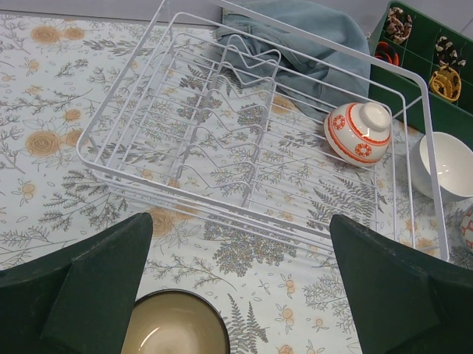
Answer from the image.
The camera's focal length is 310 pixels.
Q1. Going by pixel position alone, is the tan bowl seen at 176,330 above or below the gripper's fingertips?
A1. The tan bowl seen at 176,330 appears below the gripper's fingertips in the camera image.

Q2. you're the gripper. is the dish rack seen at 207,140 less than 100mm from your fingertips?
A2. no

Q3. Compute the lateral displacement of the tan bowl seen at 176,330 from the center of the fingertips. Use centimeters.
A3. 7.2cm left, approximately.

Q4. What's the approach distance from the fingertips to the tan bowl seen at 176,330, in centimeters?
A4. About 0.7cm.

